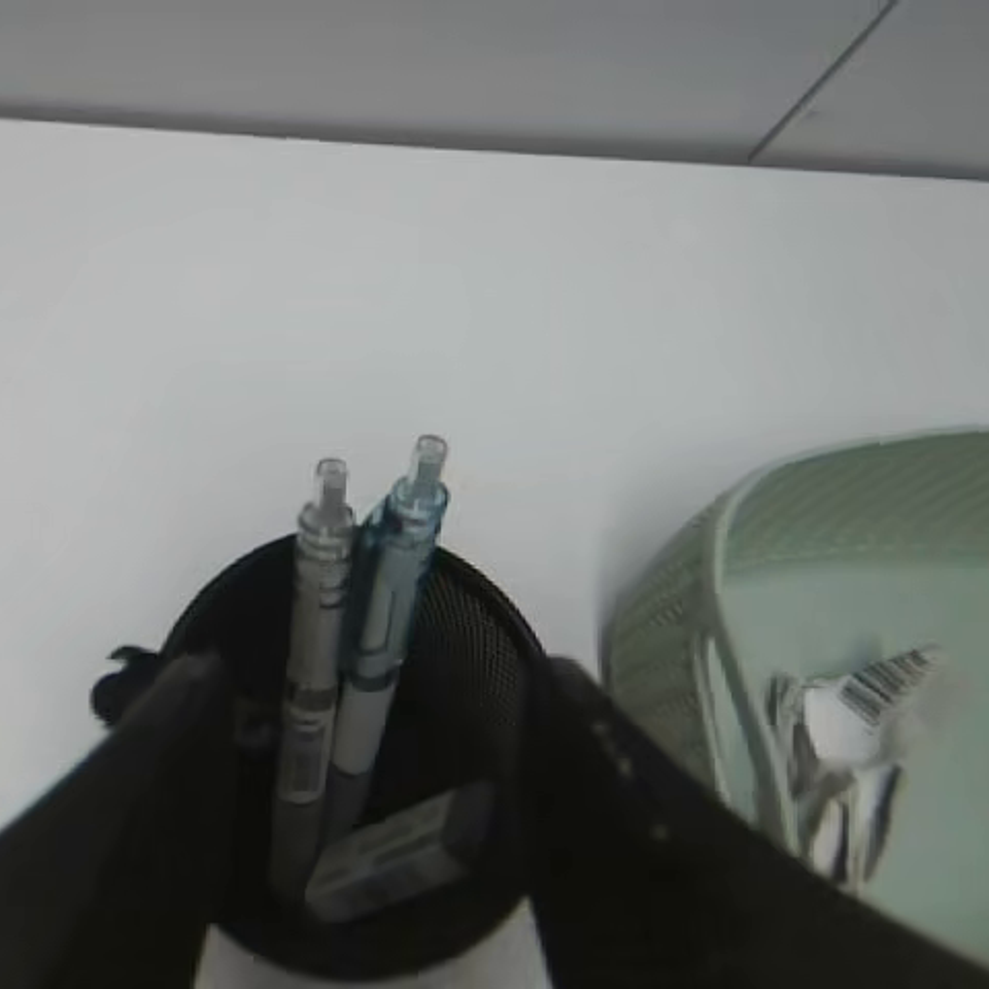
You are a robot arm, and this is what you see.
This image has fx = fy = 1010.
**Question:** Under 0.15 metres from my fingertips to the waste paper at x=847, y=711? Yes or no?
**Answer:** no

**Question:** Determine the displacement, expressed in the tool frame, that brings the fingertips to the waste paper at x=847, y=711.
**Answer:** 0.150 metres to the right, 0.112 metres down and 0.169 metres forward

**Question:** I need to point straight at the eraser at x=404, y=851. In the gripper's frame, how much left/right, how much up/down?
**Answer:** 0.007 metres to the right and 0.070 metres down

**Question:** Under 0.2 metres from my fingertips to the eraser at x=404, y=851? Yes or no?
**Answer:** yes

